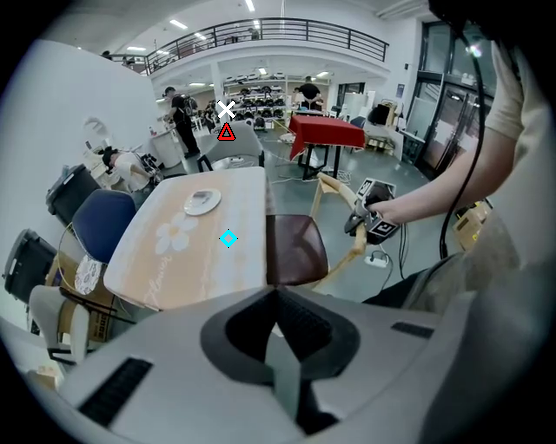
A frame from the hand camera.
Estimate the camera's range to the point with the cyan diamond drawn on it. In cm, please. 36 cm
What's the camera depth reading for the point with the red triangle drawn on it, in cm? 91 cm
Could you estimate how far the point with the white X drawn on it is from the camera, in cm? 332 cm
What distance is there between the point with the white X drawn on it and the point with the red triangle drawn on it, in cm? 396 cm
